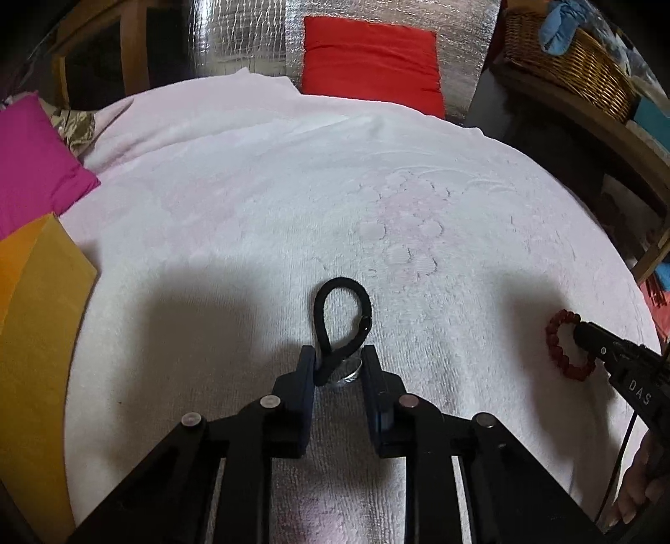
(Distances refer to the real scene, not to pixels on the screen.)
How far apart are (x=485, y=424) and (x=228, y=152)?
0.34 meters

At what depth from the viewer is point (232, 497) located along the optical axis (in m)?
0.04

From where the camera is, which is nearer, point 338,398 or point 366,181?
point 338,398

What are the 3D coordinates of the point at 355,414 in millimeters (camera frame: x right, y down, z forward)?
(10, 59, 110)

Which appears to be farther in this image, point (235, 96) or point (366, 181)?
point (235, 96)

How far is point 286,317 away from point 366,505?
10.5 cm

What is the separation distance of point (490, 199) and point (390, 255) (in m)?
0.17

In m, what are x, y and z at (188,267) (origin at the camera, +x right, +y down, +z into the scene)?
(-0.096, -0.013, 0.150)

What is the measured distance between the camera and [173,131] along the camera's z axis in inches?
11.72

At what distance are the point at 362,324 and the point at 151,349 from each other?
0.12m

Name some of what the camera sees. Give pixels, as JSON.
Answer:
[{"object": "magenta cushion", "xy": [33, 159]}, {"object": "woven wicker basket", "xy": [573, 71]}, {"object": "small silver ring", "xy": [347, 379]}, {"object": "dark red beaded bracelet", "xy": [566, 344]}]

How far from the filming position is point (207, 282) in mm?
145

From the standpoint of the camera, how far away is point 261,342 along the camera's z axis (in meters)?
0.13

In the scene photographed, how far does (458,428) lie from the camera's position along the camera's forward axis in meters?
0.07

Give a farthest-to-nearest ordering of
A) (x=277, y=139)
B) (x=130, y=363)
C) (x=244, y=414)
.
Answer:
(x=277, y=139)
(x=130, y=363)
(x=244, y=414)

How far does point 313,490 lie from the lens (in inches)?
3.40

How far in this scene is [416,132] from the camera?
1.165 feet

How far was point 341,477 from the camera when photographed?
9.1 cm
